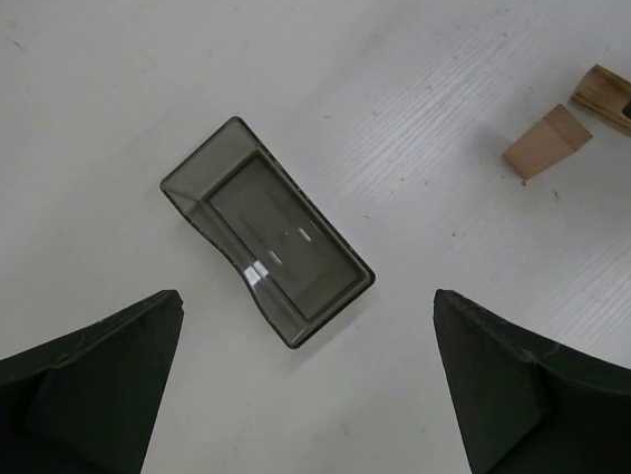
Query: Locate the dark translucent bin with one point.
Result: (278, 240)
